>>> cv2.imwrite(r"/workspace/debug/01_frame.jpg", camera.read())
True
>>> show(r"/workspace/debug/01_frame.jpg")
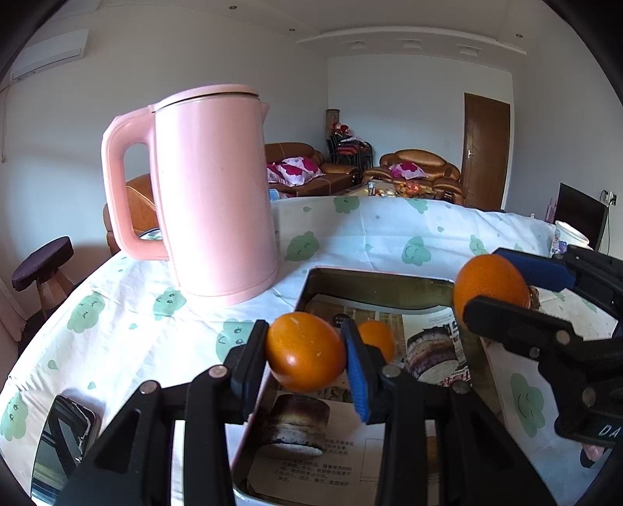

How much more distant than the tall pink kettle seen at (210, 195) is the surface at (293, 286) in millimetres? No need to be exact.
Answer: 79 mm
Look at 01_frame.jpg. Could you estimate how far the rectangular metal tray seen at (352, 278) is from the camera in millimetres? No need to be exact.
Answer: 227 mm
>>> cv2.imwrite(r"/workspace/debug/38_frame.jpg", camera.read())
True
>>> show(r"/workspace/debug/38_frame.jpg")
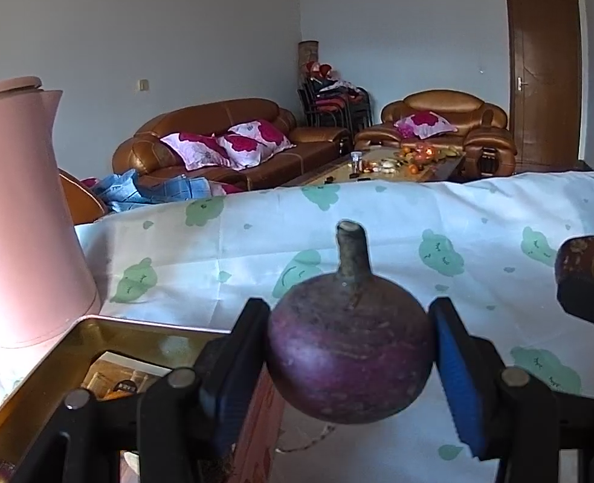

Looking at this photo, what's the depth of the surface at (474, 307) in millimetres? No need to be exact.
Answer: 275 mm
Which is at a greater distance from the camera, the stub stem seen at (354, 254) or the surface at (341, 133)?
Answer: The surface at (341, 133)
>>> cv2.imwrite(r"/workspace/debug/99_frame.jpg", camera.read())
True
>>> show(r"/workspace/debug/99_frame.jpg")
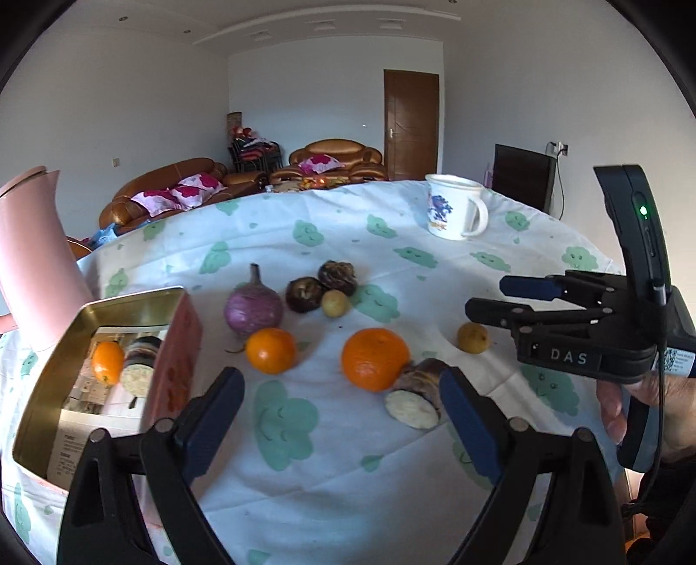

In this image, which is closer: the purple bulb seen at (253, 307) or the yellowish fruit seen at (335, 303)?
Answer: The purple bulb
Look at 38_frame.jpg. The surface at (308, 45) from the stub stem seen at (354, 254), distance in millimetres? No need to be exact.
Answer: 4893 mm
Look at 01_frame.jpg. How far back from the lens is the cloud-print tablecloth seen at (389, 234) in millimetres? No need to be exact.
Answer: 359 mm
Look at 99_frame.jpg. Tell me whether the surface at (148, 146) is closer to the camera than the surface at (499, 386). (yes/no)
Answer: No
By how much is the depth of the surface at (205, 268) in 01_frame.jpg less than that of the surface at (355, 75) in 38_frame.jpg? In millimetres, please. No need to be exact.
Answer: 3926 mm
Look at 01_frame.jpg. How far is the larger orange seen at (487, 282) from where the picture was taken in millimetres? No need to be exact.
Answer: 84 mm
